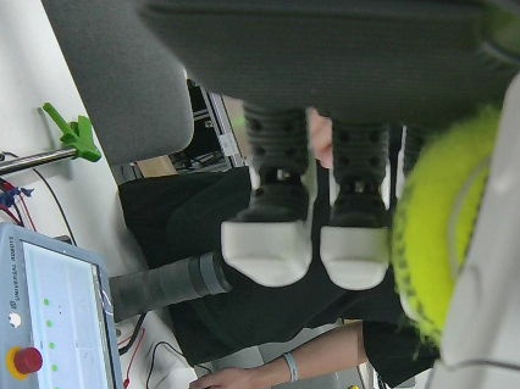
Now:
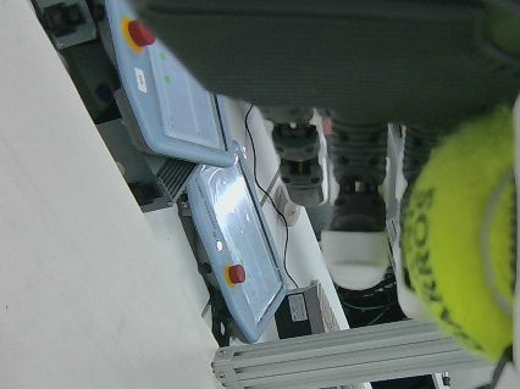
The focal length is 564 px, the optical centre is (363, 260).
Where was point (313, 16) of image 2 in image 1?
on the gripper
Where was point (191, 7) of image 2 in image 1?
on the gripper
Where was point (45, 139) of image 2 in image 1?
out of view
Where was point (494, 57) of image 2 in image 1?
on the gripper
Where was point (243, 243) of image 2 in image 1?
out of view
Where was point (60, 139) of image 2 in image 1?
out of view
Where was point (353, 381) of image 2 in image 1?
out of view
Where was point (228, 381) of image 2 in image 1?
out of view
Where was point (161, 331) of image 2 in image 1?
out of view
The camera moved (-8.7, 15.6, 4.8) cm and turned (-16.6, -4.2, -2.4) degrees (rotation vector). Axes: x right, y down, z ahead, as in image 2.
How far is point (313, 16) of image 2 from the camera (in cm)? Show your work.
Match in image 1: it moves with the camera, so can't triangulate
Estimated depth ≈ 7.7 cm
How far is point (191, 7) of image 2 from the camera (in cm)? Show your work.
Match in image 1: it moves with the camera, so can't triangulate
Estimated depth ≈ 7.8 cm
